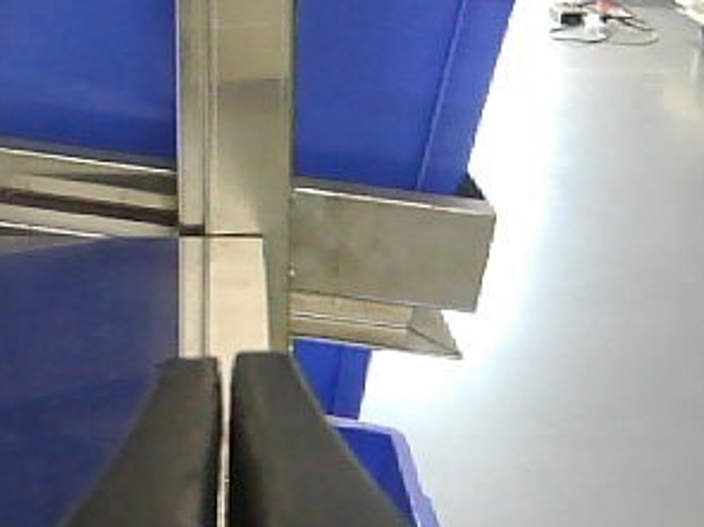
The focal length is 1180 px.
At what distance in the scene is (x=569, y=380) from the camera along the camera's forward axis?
2022 mm

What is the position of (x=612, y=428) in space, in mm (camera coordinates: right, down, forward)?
(390, 246, 1901)

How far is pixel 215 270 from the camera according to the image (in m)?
0.605

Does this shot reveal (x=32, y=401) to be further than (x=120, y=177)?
No

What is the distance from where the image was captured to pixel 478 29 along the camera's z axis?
2.340 ft

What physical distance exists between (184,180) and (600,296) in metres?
1.767

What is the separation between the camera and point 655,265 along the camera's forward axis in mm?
2450

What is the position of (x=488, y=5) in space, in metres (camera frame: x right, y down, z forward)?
(0.081, -0.153, 0.708)

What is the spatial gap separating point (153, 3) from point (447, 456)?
1.222m

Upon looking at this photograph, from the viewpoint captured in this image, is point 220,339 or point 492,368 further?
point 492,368

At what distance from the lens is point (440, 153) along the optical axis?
0.743 meters

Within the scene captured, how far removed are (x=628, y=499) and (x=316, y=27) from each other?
120.2 centimetres

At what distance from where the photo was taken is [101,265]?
60.5 cm

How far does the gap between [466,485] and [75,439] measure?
1332mm

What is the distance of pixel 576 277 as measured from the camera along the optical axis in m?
2.387

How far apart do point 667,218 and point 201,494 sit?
2685 millimetres

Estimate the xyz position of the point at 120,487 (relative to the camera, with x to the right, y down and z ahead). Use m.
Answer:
(-0.018, 0.018, 0.094)

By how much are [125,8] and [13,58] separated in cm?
7.6

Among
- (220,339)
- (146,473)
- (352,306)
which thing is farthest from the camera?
(352,306)

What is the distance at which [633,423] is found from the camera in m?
1.919

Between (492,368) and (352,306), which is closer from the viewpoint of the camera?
(352,306)

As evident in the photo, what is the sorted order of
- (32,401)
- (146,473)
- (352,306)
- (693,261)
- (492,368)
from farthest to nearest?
(693,261)
(492,368)
(352,306)
(32,401)
(146,473)

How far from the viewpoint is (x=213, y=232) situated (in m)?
0.648
